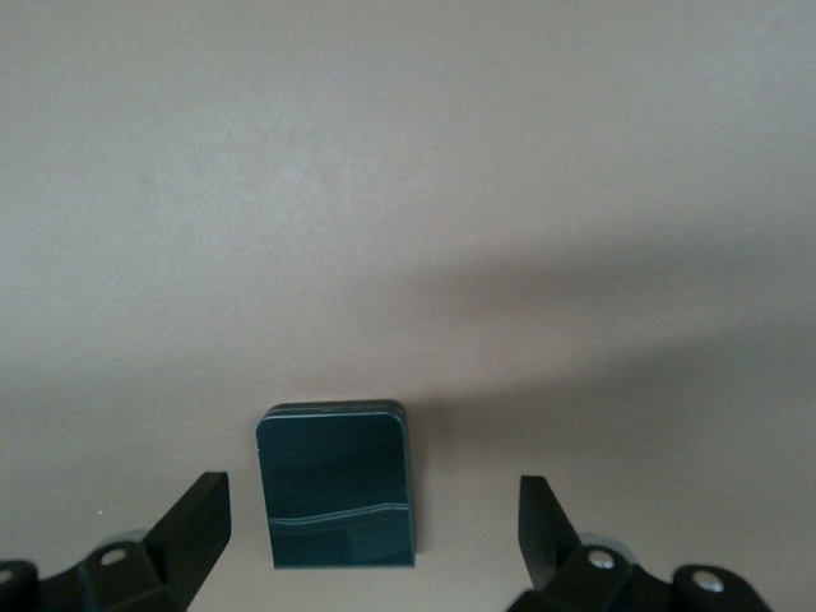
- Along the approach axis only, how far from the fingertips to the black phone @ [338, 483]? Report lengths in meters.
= 0.070
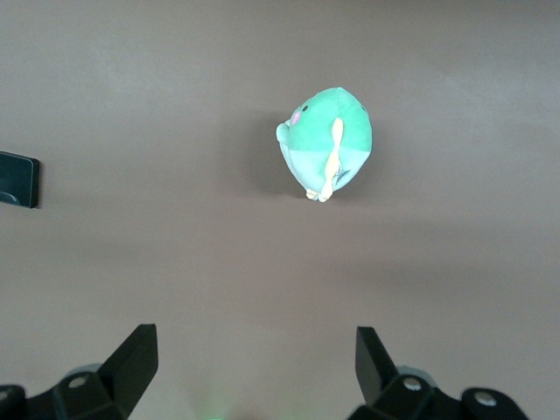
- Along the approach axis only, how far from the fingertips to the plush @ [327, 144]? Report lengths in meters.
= 0.234
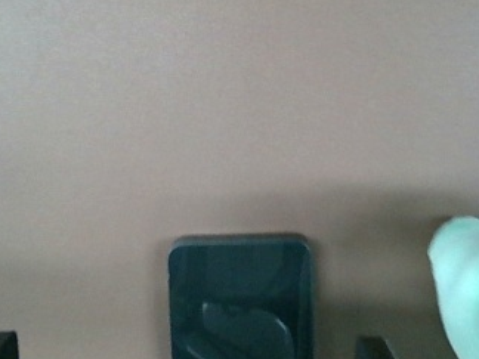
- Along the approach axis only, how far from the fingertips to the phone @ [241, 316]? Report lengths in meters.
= 0.121
